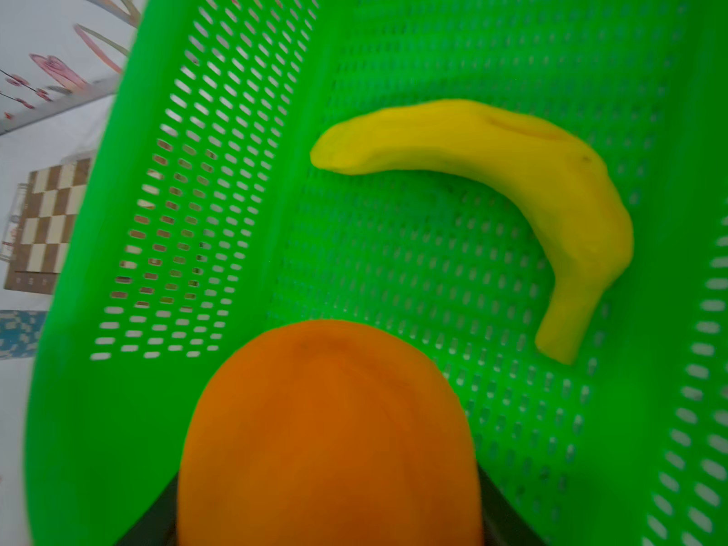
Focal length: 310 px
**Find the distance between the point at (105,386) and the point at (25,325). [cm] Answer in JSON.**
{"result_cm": 19.6}

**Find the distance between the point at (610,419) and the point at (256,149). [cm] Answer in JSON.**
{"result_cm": 20.8}

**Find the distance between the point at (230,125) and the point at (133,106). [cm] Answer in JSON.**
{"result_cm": 4.6}

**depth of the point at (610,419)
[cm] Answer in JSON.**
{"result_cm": 13.7}

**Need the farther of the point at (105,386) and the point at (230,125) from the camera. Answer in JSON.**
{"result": "point at (230,125)"}

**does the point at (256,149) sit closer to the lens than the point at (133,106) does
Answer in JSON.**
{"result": false}

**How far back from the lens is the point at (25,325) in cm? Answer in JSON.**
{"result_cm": 23.1}

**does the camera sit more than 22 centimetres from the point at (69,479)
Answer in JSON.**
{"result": false}

